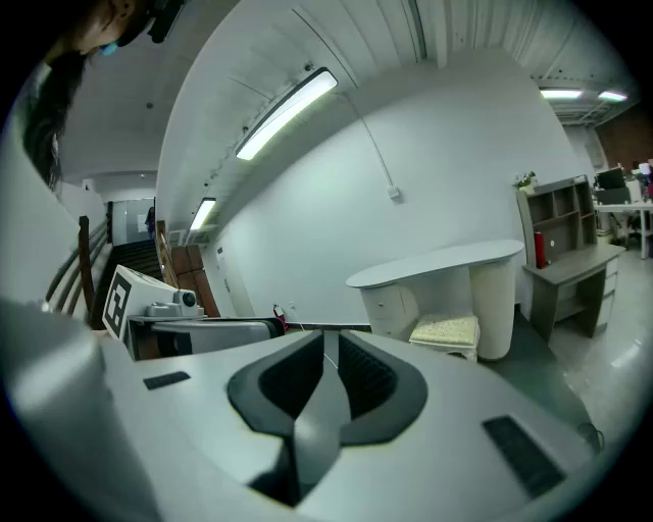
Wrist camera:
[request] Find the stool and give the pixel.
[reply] (446, 332)
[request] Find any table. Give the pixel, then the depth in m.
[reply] (439, 264), 0.8 meters
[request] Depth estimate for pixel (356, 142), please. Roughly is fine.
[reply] about 1.3 meters
